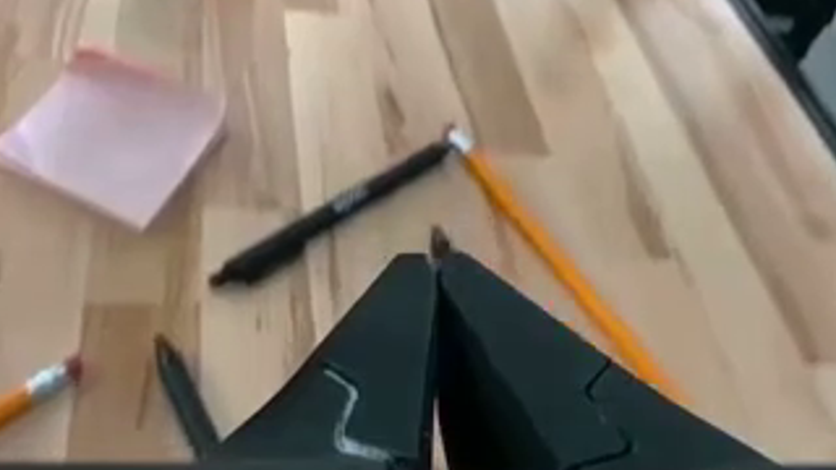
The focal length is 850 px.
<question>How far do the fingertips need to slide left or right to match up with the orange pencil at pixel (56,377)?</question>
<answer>That's 4.7 inches to the left.</answer>
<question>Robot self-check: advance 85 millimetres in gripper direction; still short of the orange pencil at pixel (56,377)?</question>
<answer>yes</answer>
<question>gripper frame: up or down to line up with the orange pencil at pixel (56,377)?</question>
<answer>You'd move down.</answer>
